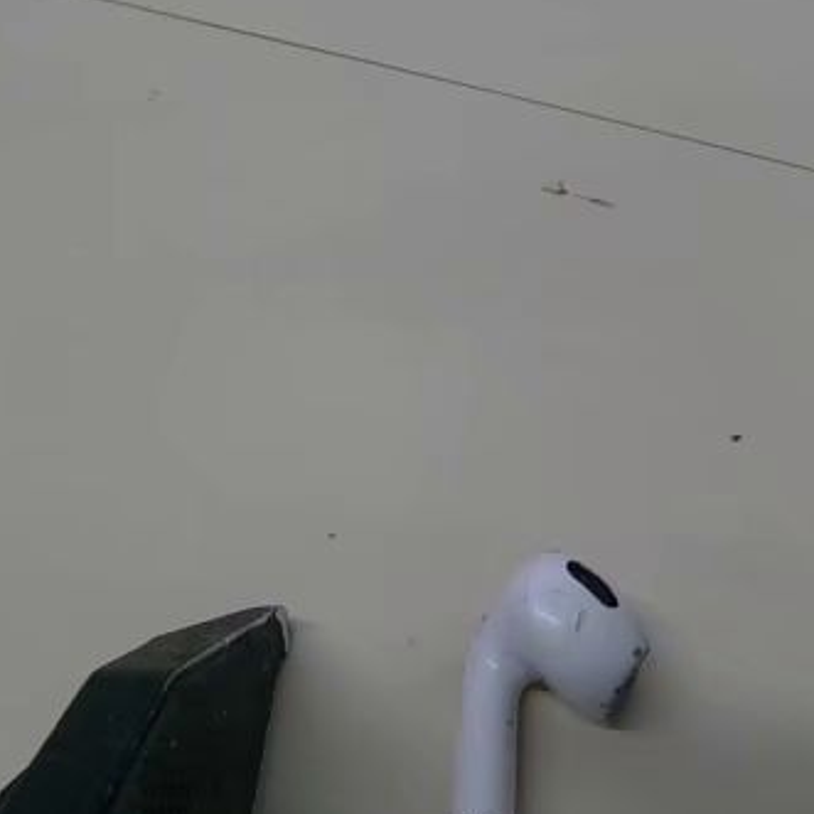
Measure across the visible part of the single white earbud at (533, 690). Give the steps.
Actual span: about 2.9 cm
Edges: (452, 799), (611, 587)
Span in the image = sqrt((611 - 452)^2 + (799 - 587)^2) = 265 px
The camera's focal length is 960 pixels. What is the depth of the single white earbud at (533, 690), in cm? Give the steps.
Distance from the camera = focal length * actual span / span in the image = 960 * 2.9 / 265 = 10.5 cm
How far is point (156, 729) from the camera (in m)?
0.069
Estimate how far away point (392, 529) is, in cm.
11.7
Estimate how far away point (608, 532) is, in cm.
11.8
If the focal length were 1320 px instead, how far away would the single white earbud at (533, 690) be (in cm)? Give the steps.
Distance from the camera = focal length * actual span / span in the image = 1320 * 2.9 / 265 = 14.4 cm
